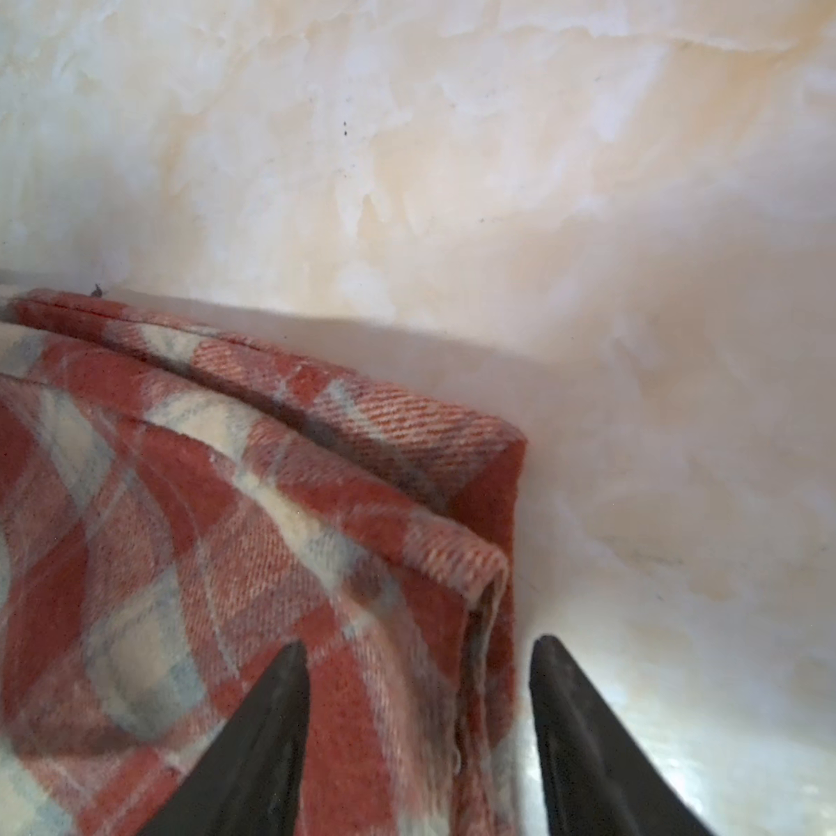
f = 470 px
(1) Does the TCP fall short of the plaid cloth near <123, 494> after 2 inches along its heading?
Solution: Yes.
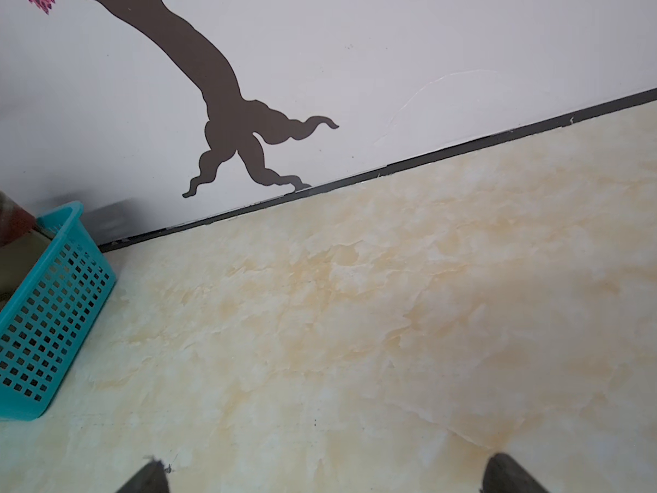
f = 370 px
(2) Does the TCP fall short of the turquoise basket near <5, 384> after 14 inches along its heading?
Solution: No.
